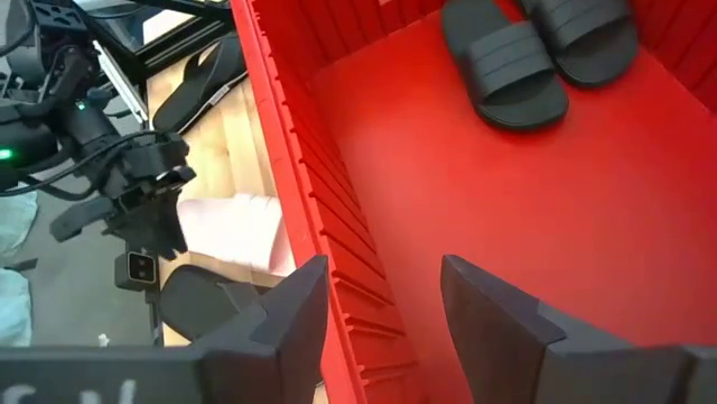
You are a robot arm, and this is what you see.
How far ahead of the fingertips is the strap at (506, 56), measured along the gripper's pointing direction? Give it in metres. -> 0.351
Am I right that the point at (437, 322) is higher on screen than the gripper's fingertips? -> no
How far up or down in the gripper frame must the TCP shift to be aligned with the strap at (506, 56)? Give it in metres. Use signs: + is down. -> -0.069
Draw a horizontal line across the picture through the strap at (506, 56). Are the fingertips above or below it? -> below
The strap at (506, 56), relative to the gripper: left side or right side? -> right
